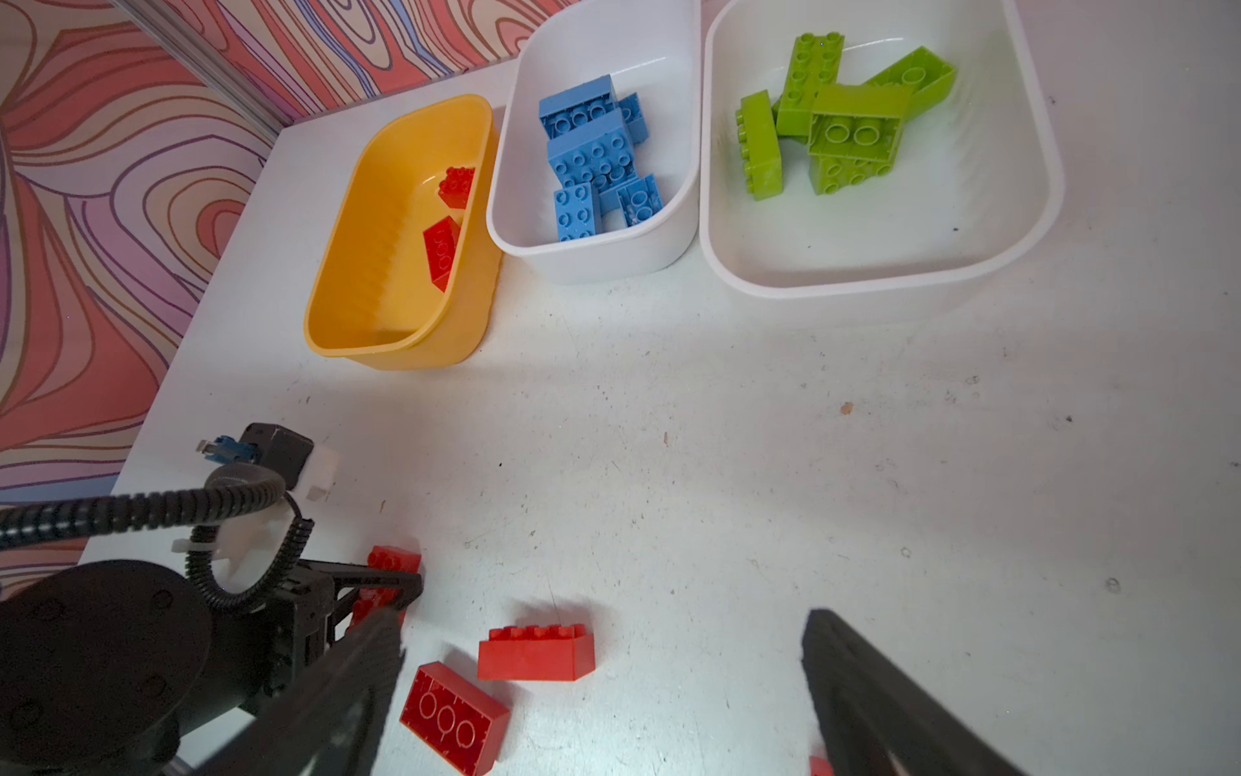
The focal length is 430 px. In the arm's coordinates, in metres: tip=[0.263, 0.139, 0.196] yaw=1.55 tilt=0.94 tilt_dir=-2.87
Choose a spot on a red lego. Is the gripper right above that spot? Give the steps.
Red lego: pixel (450, 715)
Going straight down, the gripper lands at: (711, 606)
Error right in the picture ≈ -0.162 m
Error up in the picture ≈ -0.056 m
Picture right, in the arm's axes = (cos(yaw), sin(yaw)) = (cos(1.55), sin(1.55)) = (0.021, 1.000)
Picture up, in the arm's axes = (-sin(yaw), cos(yaw)) = (-1.000, 0.021)
Move = error right · picture right + error up · picture up = -0.162 · (0.021, 1.000) + (-0.056) · (-1.000, 0.021) = (0.053, -0.163) m
Goal = tip + move = (0.263, 0.139) + (0.053, -0.163) = (0.316, -0.024) m
Length of the move = √(0.053² + (-0.163)²) = 0.171 m
Lined up (within 0.02 m)? 0.171 ≥ 0.02, so no
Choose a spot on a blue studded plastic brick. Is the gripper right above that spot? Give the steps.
Blue studded plastic brick: pixel (588, 101)
Going straight down, the gripper lands at: (711, 606)
Error right in the picture ≈ -0.050 m
Error up in the picture ≈ 0.356 m
Picture right, in the arm's axes = (cos(yaw), sin(yaw)) = (cos(1.55), sin(1.55)) = (0.021, 1.000)
Picture up, in the arm's axes = (-sin(yaw), cos(yaw)) = (-1.000, 0.021)
Move = error right · picture right + error up · picture up = -0.050 · (0.021, 1.000) + 0.356 · (-1.000, 0.021) = (-0.357, -0.043) m
Goal = tip + move = (0.263, 0.139) + (-0.357, -0.043) = (-0.094, 0.096) m
Length of the move = √((-0.357)² + (-0.043)²) = 0.360 m
Lined up (within 0.02 m)? 0.360 ≥ 0.02, so no
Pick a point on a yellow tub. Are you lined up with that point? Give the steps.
Yellow tub: pixel (381, 319)
Going straight down, the gripper lands at: (711, 606)
Error right in the picture ≈ -0.299 m
Error up in the picture ≈ 0.248 m
Picture right, in the arm's axes = (cos(yaw), sin(yaw)) = (cos(1.55), sin(1.55)) = (0.021, 1.000)
Picture up, in the arm's axes = (-sin(yaw), cos(yaw)) = (-1.000, 0.021)
Move = error right · picture right + error up · picture up = -0.299 · (0.021, 1.000) + 0.248 · (-1.000, 0.021) = (-0.254, -0.294) m
Goal = tip + move = (0.263, 0.139) + (-0.254, -0.294) = (0.009, -0.155) m
Length of the move = √((-0.254)² + (-0.294)²) = 0.389 m
Lined up (within 0.02 m)? 0.389 ≥ 0.02, so no
